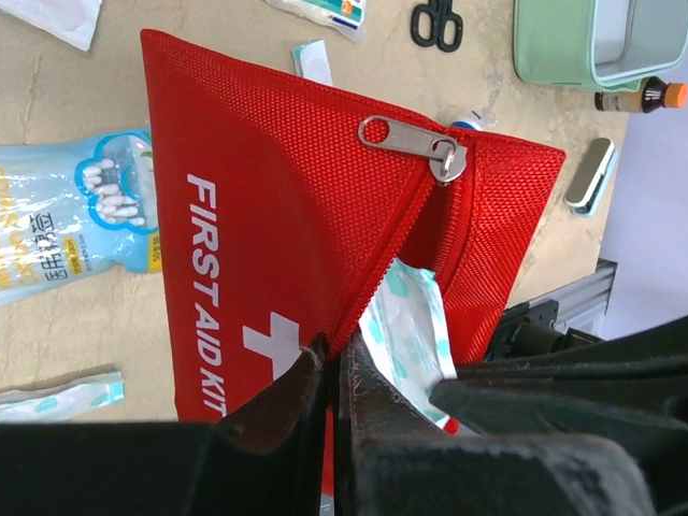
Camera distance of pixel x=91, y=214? 10.4in
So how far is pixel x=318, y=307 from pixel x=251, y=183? 1.8in
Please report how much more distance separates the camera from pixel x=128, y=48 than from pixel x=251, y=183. 4.8in
